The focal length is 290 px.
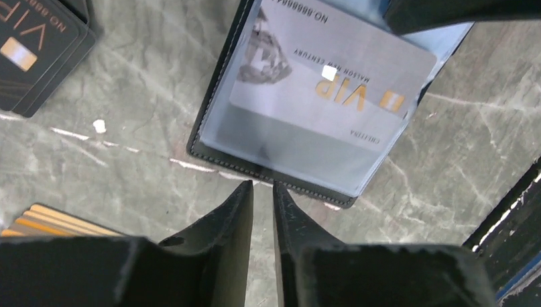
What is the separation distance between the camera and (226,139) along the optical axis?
143 mm

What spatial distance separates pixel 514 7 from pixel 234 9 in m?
0.10

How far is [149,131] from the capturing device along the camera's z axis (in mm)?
149

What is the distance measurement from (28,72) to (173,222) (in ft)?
0.34

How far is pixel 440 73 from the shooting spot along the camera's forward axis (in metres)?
0.15

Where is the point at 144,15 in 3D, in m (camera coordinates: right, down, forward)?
(-0.054, -0.059, 0.125)

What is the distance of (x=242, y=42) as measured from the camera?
123mm

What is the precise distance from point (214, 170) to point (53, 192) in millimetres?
89

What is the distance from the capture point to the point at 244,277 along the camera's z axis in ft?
0.37

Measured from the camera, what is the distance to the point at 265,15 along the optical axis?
119mm

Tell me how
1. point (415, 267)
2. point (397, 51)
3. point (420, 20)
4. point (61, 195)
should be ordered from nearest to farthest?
point (415, 267), point (420, 20), point (397, 51), point (61, 195)

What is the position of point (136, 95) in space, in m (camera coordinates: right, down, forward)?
(-0.065, -0.028, 0.140)

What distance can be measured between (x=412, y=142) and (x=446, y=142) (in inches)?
0.87

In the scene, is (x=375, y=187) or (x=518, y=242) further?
(x=518, y=242)

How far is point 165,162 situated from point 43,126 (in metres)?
0.06

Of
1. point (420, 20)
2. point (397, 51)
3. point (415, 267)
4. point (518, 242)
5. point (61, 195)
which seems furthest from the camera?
point (518, 242)

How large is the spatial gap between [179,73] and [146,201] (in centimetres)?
7.9

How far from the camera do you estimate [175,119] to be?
0.484 feet

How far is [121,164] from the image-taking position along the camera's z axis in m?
0.16

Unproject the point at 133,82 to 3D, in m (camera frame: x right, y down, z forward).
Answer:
(-0.065, -0.034, 0.137)

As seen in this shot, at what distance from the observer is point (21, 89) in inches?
4.93

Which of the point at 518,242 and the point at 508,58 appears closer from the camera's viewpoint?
the point at 508,58

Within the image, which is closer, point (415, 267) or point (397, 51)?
point (415, 267)
